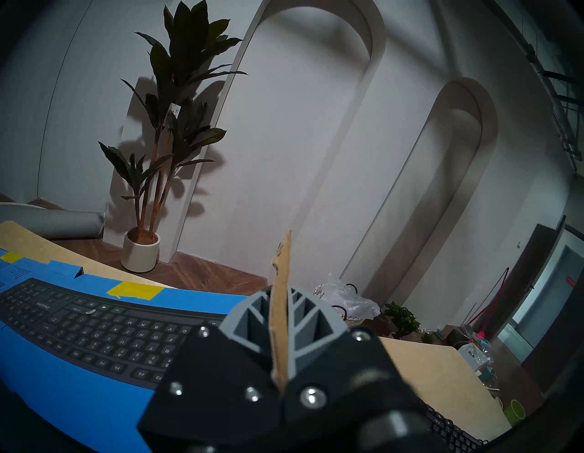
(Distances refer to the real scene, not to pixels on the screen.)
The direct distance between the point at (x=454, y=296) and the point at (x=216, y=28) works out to 2.96 metres.
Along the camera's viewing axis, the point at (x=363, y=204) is 1.60 metres out.
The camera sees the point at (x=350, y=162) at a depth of 1.47 metres.
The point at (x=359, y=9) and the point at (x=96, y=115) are 1.95 metres apart.
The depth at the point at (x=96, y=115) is 1.28 metres.
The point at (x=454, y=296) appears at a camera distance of 2.14 metres.
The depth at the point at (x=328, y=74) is 1.42 metres.
